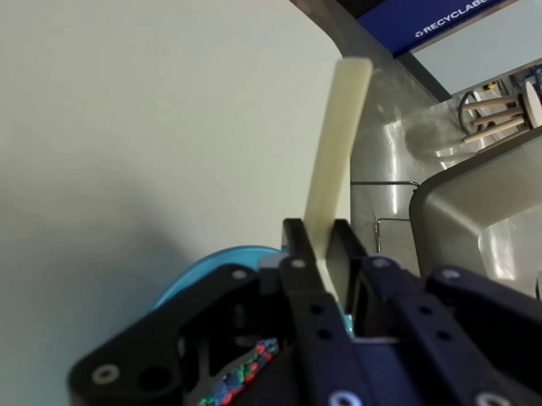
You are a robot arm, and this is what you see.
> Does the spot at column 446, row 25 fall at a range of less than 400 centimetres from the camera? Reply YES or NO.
YES
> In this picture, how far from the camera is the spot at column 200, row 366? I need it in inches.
4.0 inches
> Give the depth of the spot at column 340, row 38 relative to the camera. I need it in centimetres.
219.2 centimetres
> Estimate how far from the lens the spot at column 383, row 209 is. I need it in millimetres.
2026 millimetres
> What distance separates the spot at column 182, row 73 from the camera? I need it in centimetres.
29.7 centimetres
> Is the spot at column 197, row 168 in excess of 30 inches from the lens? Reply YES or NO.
NO
